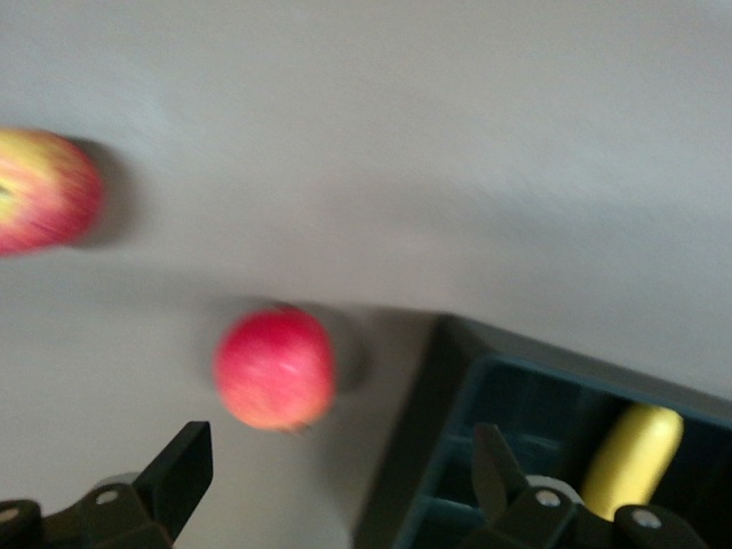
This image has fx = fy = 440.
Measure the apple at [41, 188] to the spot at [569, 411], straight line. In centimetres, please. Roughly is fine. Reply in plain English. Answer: The segment joining the apple at [41, 188] and the spot at [569, 411] has a length of 40 cm.
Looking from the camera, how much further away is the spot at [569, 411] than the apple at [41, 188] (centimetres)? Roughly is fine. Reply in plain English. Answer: The distance from the camera to the spot at [569, 411] exceeds that to the apple at [41, 188] by 13 cm.
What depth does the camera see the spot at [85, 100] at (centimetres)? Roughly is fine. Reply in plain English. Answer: The photo places the spot at [85, 100] at a depth of 28 cm.
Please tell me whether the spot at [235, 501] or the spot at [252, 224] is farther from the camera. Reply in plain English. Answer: Of the two, the spot at [235, 501] and the spot at [252, 224], the farther is the spot at [235, 501].
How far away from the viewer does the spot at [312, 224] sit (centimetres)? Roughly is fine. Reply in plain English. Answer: From the lens, the spot at [312, 224] is about 31 cm away.
